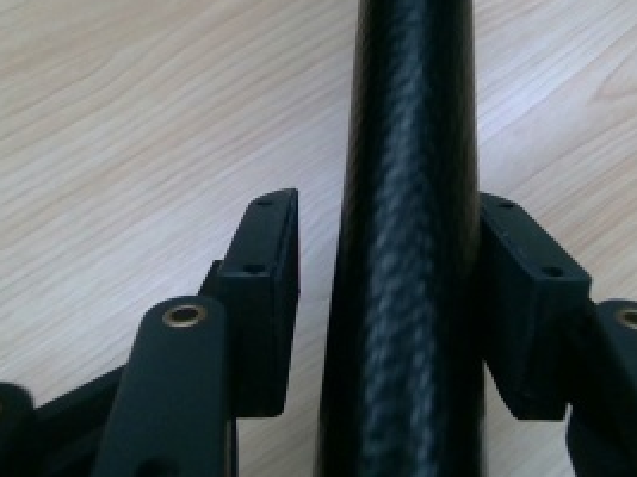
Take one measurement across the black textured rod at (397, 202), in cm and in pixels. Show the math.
True span ≈ 2.3 cm
Endpoints: (344, 202), (475, 202)
Span in pixels = 475 - 344 = 131 px
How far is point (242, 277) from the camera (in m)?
0.075
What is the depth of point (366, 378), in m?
0.073
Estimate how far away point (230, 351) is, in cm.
6.9
